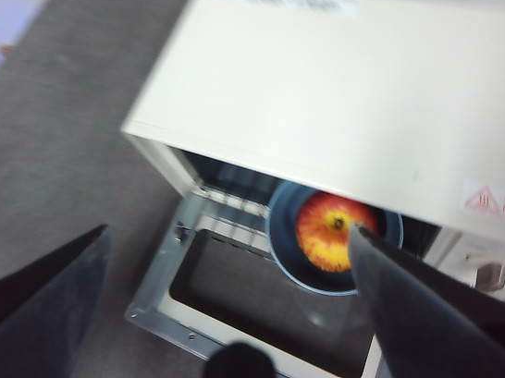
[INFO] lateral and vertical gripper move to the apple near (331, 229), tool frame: 3.3 inches right, then 4.6 inches down
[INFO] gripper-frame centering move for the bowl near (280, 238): 1.7 inches right, then 5.5 inches down
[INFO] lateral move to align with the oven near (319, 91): 2.9 inches right
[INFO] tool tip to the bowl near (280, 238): 10.2 inches
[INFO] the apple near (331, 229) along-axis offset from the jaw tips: 7.7 inches
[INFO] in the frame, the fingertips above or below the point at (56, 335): above
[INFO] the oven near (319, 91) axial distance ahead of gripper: 9.0 inches
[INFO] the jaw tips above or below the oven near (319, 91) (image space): below
